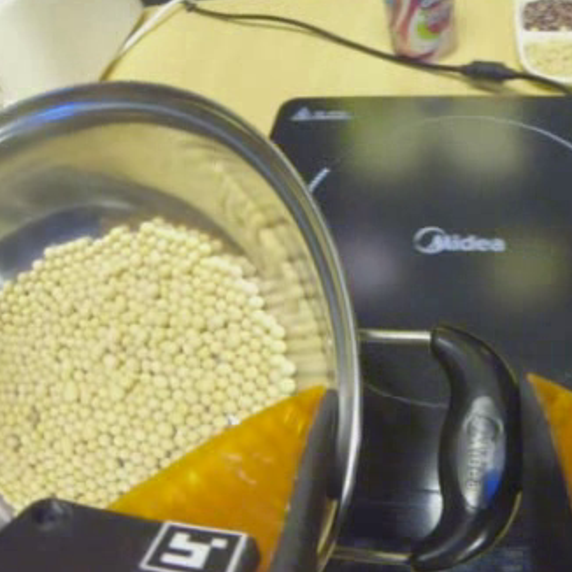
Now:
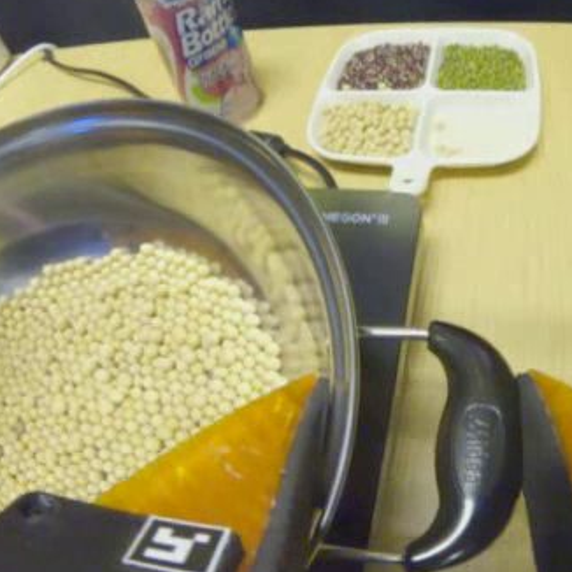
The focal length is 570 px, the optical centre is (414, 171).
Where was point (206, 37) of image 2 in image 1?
out of view
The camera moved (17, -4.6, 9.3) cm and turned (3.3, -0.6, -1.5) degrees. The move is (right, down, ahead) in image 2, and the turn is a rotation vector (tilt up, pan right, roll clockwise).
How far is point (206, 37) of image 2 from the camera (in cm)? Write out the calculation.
In image 1: out of view, so can't triangulate
Depth: about 36.0 cm
